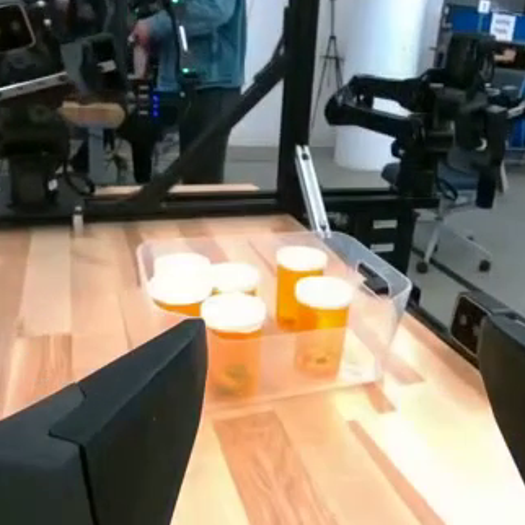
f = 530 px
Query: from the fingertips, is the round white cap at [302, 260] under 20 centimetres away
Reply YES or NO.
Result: NO
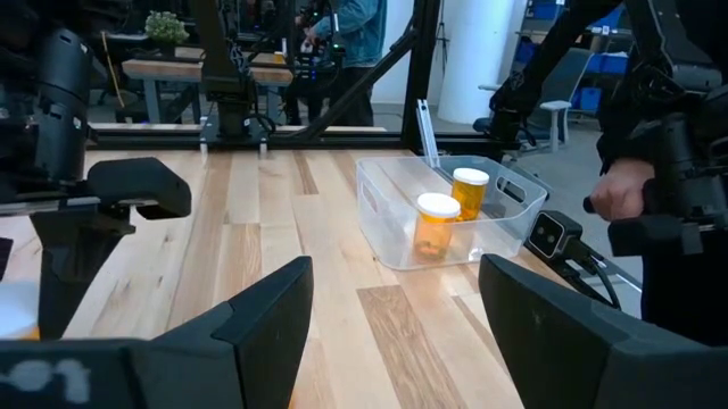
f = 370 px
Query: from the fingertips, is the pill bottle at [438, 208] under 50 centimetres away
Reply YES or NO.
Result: YES
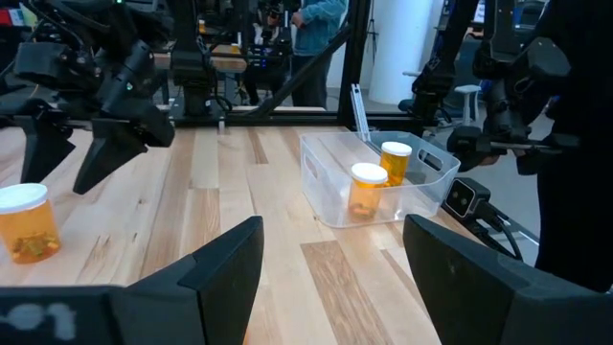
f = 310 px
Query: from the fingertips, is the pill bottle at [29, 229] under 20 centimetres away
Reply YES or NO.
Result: NO
